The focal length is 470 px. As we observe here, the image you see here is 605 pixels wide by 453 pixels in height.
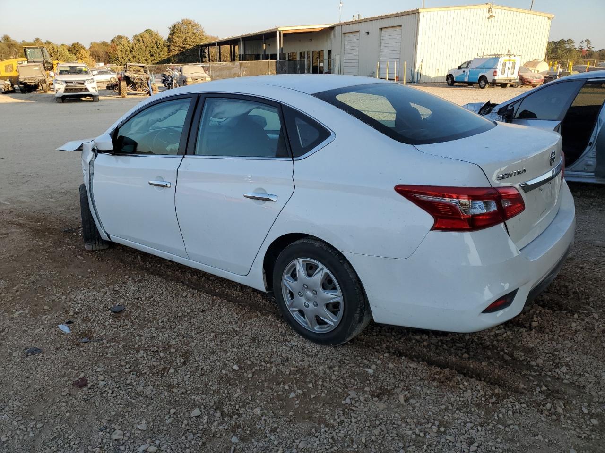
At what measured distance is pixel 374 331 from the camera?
328 centimetres

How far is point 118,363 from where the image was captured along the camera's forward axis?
3.03 meters

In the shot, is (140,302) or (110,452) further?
(140,302)

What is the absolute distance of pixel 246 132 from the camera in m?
3.27

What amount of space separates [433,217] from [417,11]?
33138 mm

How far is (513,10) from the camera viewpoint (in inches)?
1368

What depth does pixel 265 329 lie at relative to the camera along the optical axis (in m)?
3.36

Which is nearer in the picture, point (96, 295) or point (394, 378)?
point (394, 378)

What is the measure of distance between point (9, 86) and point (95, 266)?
111 feet

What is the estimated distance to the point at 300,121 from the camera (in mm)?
2963

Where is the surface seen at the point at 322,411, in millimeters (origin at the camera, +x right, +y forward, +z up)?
(109, 2570, -1006)

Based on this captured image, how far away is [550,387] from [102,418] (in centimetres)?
248

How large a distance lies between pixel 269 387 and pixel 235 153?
156 cm

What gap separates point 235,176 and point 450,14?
34.6 m

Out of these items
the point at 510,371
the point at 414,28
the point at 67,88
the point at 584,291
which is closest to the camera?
the point at 510,371

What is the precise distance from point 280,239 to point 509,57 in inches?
1090

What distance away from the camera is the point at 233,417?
2553 mm

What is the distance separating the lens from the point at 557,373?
2.76m

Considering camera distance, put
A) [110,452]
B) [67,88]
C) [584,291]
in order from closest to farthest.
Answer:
[110,452] → [584,291] → [67,88]

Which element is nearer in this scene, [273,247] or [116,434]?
[116,434]

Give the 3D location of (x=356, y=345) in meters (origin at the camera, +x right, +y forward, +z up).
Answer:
(0.36, 3.11, -0.79)

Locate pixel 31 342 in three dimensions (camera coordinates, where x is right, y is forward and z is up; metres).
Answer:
(-1.88, 3.28, -0.81)

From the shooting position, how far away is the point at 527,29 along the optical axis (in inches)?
1442
